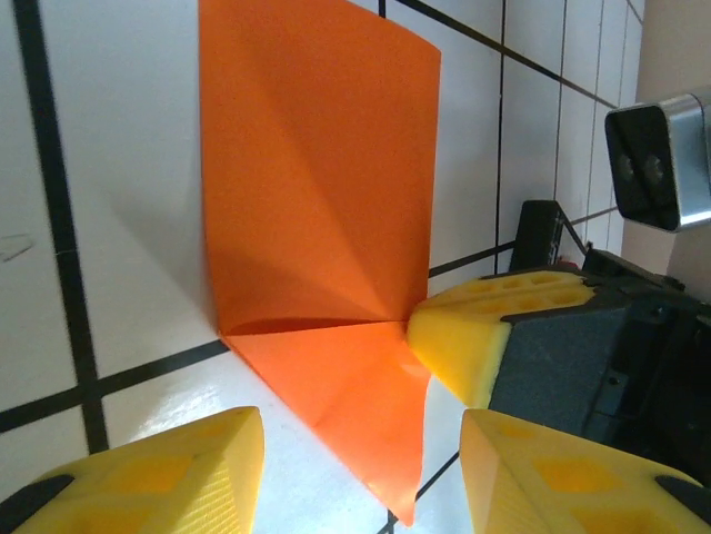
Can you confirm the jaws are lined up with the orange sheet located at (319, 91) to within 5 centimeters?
no
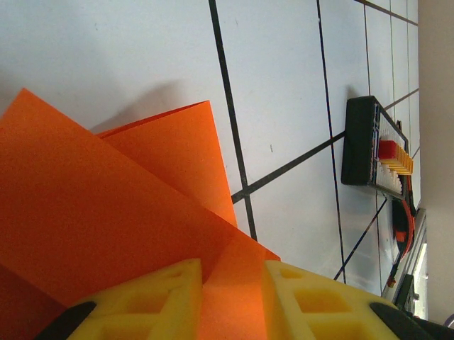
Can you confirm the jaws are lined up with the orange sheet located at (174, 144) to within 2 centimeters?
no
